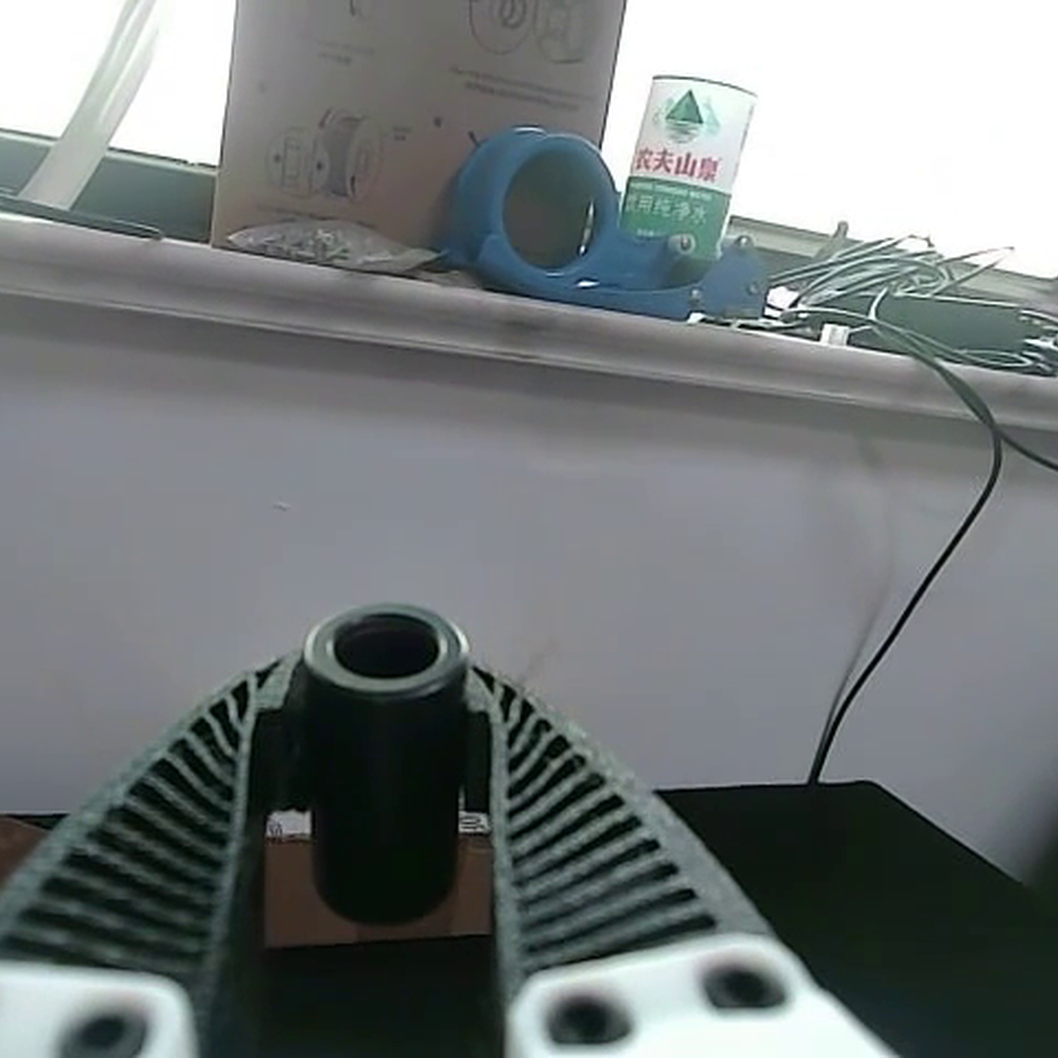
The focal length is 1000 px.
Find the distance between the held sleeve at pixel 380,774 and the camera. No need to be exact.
12 cm
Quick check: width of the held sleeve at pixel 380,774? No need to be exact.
2 cm
